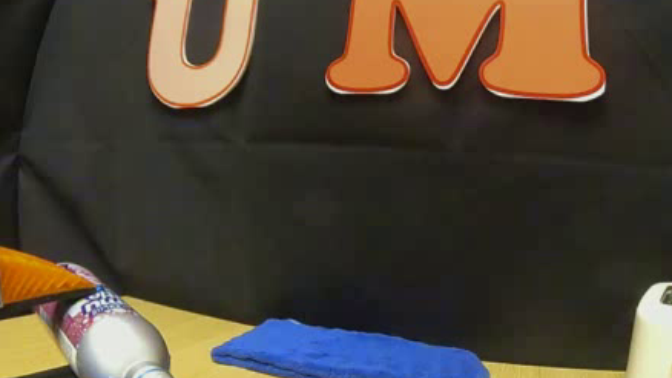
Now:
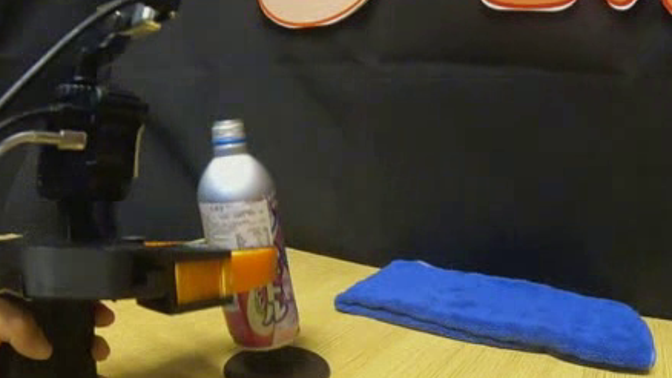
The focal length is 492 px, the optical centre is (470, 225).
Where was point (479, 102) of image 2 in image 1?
[327, 175]
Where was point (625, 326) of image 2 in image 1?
[462, 369]
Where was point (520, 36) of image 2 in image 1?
[363, 114]
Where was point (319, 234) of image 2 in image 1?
[200, 295]
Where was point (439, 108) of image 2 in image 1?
[295, 181]
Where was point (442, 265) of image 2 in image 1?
[310, 322]
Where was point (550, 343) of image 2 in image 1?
out of view
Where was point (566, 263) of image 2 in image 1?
[413, 316]
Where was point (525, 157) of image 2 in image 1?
[368, 223]
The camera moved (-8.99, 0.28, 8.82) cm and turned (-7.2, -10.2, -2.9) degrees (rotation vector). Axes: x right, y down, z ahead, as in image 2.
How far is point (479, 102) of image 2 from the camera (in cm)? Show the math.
In image 1: (327, 175)
Lens distortion: too large to triangulate
Estimated depth ≈ 63.1 cm
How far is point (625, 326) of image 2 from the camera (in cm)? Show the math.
In image 1: (462, 369)
Lens distortion: too large to triangulate
Estimated depth ≈ 56.1 cm
